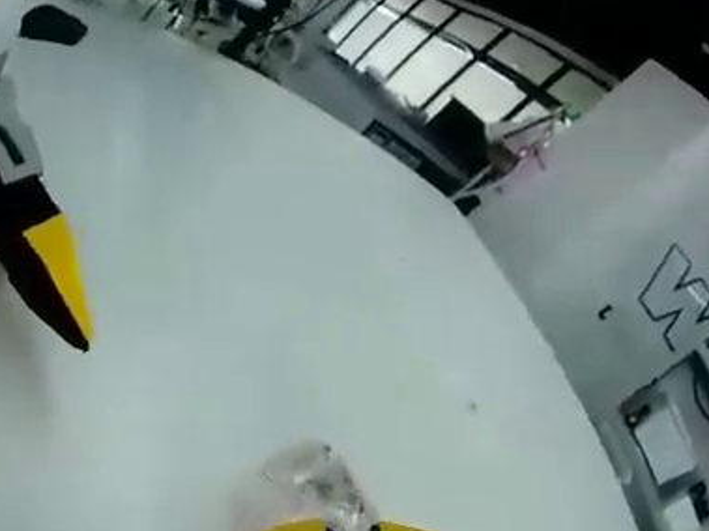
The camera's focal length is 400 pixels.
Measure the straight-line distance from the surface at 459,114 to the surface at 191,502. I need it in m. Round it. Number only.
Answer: 3.7
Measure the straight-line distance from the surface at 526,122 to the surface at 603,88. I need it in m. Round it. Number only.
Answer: 1.3
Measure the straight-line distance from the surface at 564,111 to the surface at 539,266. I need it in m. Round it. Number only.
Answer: 1.6
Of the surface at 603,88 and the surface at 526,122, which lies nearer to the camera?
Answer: surface at 526,122
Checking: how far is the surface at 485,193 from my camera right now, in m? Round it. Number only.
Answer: 2.9
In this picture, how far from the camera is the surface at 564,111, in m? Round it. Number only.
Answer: 3.0
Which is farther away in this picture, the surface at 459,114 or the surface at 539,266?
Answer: surface at 459,114
